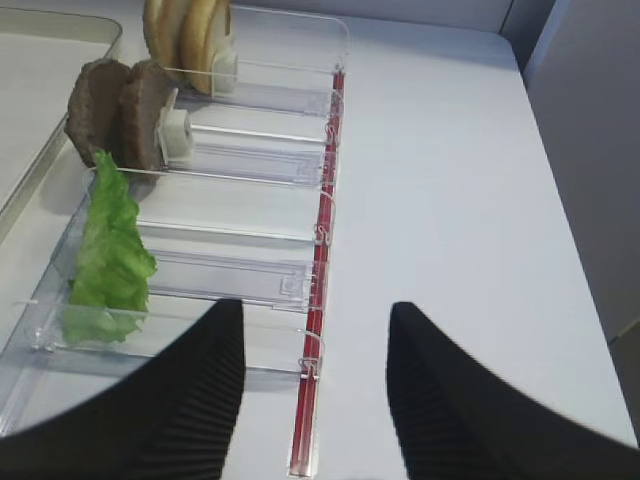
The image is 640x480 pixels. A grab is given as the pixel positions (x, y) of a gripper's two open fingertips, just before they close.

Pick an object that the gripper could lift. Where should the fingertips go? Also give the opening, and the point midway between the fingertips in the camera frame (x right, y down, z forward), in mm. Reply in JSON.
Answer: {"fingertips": [[81, 203], [171, 248]], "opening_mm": 64, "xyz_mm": [-112, 0, 279]}

